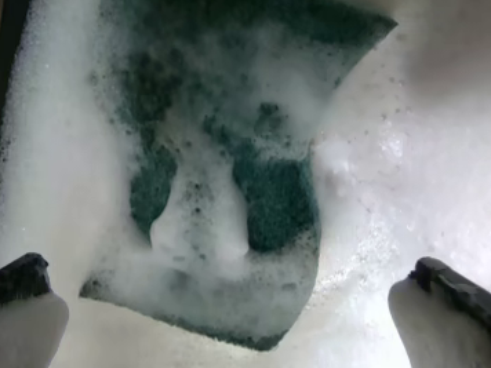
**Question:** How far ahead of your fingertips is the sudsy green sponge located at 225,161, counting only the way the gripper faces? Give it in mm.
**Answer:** 37 millimeters.

